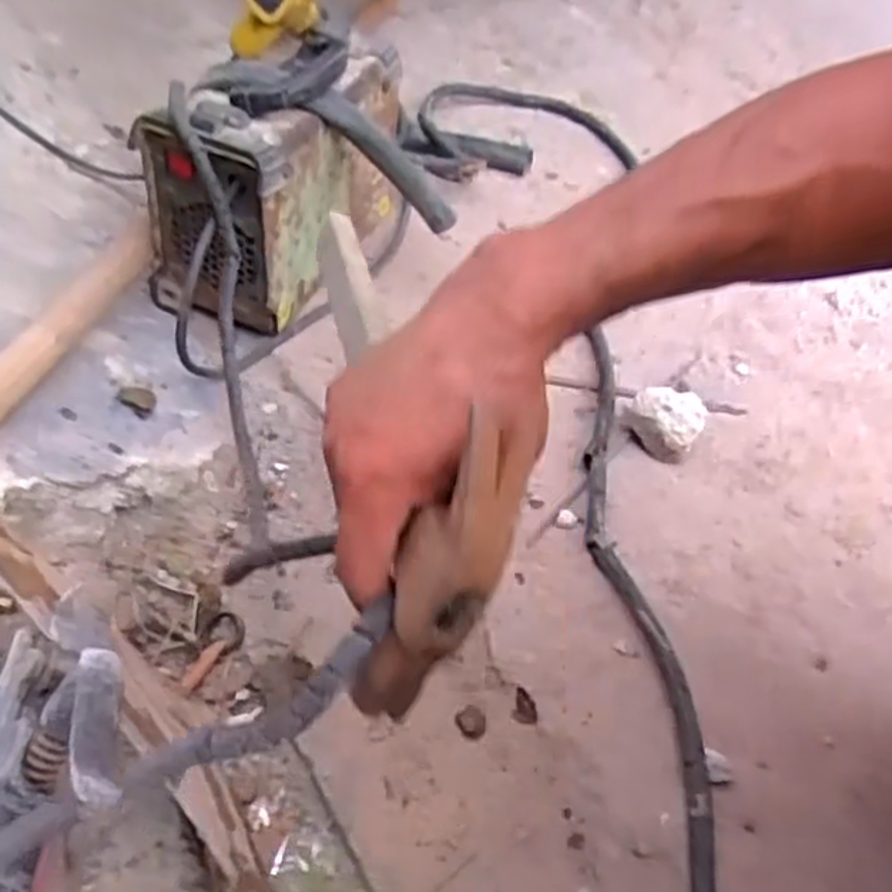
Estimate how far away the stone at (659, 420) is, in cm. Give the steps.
Edge pixels: (621, 419), (707, 419)
Real size ~ 7.7 cm
Size in the image = 707 - 621 = 86 px
Focal length ~ 890 px
Depth = focal length * real size / size in the image = 890 * 7.7 / 86 = 79.7 cm
